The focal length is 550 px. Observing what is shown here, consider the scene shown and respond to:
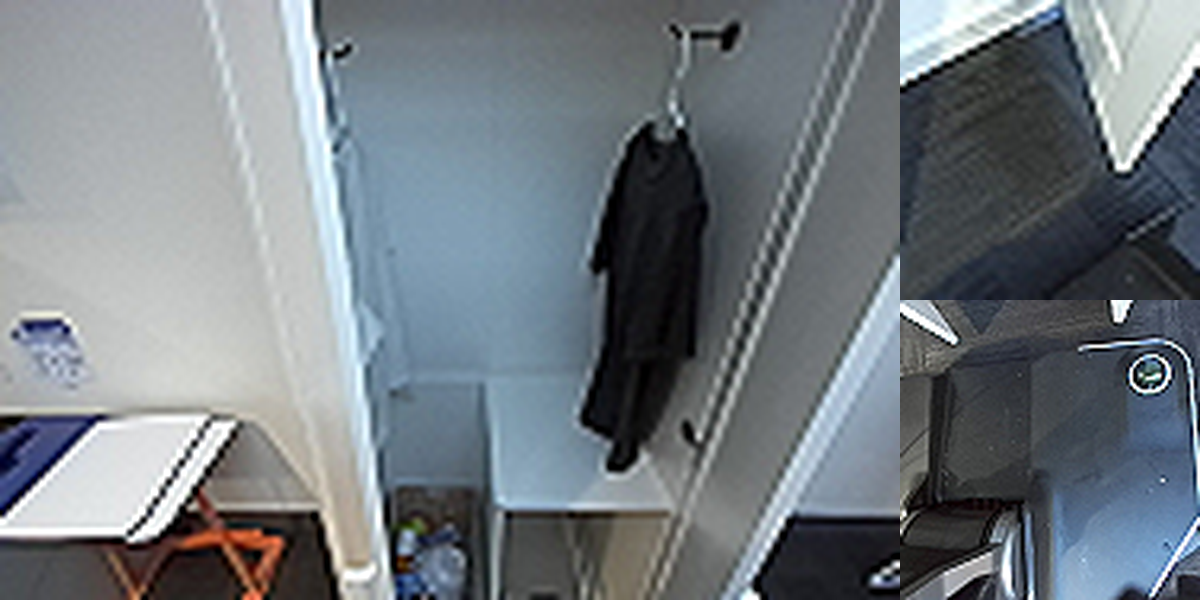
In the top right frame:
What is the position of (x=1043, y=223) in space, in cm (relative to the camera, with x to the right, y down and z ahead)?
(-1.0, 11.1, 81.9)

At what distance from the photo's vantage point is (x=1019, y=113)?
2.982 feet

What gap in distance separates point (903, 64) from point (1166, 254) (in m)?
0.52

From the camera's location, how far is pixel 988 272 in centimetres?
76.4

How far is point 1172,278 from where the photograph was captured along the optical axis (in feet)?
1.83

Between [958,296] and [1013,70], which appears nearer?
[958,296]

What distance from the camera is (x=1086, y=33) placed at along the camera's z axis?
0.87 m

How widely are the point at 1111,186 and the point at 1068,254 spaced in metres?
0.14

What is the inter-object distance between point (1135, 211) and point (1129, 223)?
0.079 feet

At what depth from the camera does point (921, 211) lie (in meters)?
0.79

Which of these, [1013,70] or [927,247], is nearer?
[927,247]

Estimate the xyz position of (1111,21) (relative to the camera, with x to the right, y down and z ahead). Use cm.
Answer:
(8.4, -17.9, 77.9)

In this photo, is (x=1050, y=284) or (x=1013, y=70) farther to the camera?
(x=1013, y=70)

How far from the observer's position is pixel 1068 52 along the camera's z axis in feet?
3.26

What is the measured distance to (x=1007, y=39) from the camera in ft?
3.22

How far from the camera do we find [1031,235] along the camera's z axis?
0.81 metres

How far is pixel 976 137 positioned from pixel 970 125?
2.5cm

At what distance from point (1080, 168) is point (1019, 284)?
218 millimetres

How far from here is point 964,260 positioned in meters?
0.77

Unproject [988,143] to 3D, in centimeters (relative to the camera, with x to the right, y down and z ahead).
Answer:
(-9.8, -0.9, 87.0)

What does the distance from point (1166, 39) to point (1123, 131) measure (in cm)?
17.0
